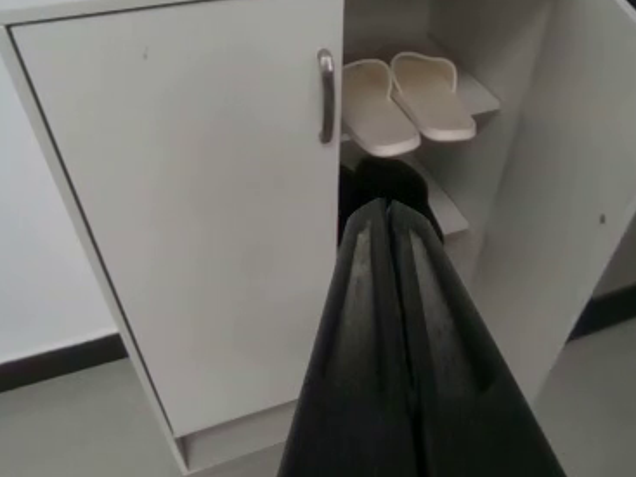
Point (x=460, y=212) vs point (x=240, y=240), which is nearer the lens? point (x=240, y=240)
Guess how far point (x=482, y=141) is from the lens. 29.7 in
How do point (x=207, y=193) and point (x=56, y=372) compare, which is closer to the camera? point (x=207, y=193)
Between point (x=480, y=233) and point (x=553, y=162), which is nearer the lens? point (x=553, y=162)
Distance between point (x=56, y=372) and point (x=240, y=240) please 25.1 in
Give me the direct distance from point (x=482, y=141) to point (x=460, y=212). 5.3 in
I want to know how far point (x=553, y=162) is from point (x=207, y=193). 15.5 in
